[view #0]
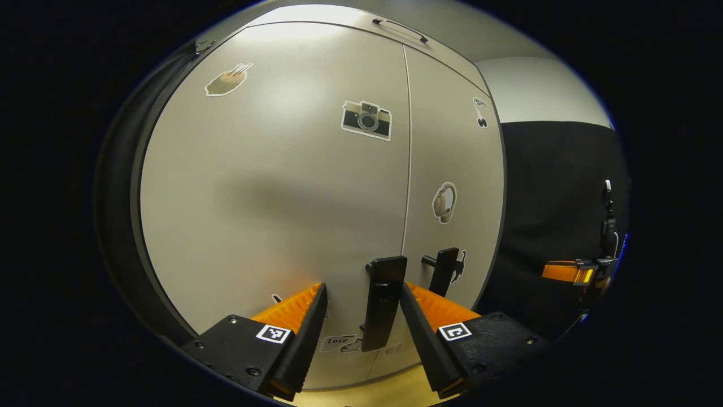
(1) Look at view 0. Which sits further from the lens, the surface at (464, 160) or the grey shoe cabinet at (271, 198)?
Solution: The surface at (464, 160), it's more distant.
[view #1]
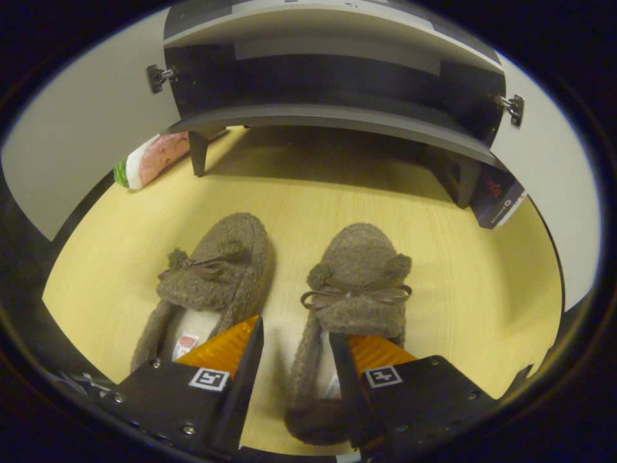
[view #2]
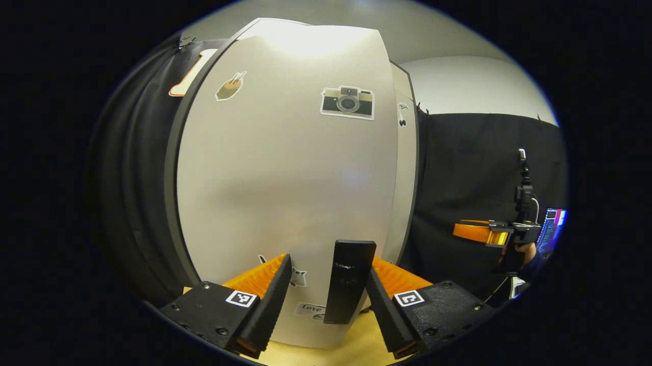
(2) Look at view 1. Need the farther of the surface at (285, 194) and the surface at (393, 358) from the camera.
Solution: The surface at (285, 194) is more distant.
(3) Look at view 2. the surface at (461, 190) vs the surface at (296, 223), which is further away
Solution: It's the surface at (461, 190).
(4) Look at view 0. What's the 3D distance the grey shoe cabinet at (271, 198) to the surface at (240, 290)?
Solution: 8.6cm
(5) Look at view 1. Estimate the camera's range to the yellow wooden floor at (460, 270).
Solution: It's about 21.7cm away.
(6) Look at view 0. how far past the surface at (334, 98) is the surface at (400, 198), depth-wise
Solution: About 3.4cm further away.
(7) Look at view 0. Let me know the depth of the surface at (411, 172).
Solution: That's 15.7cm.
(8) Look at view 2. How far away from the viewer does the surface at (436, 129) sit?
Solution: Roughly 72.3cm.
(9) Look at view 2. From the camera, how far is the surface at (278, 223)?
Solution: That's 13.7cm.
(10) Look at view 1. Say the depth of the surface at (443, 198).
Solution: Somewhere near 31.2cm.
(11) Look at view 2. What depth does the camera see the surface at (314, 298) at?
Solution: Roughly 14.1cm.
